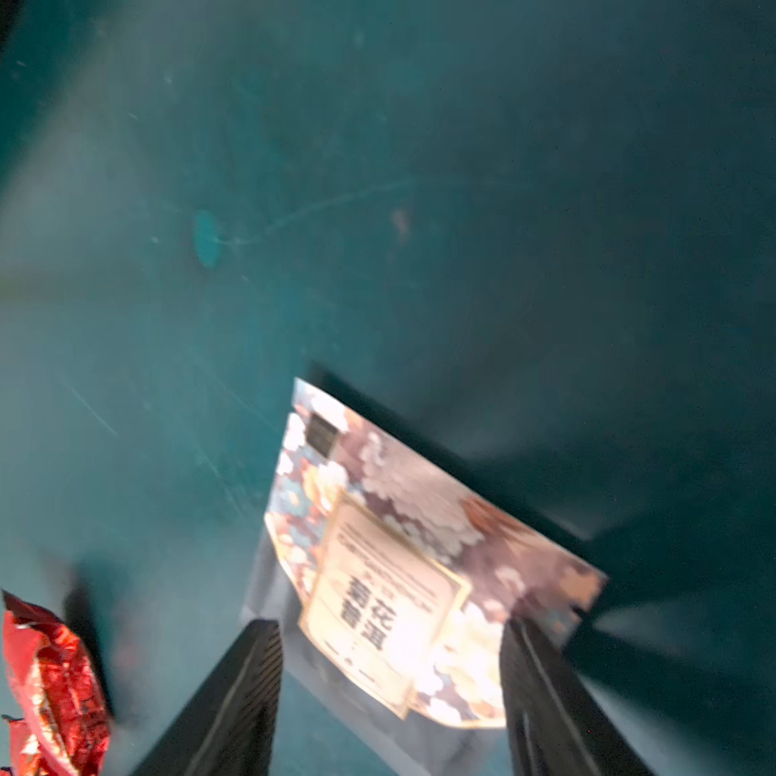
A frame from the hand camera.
To be level with the red sachet at (54, 684), the gripper must still advance 71 millimeters.
In its own frame, the gripper should go toward the red sachet at (54, 684) by 156 millimeters to the left and 125 millimeters down.
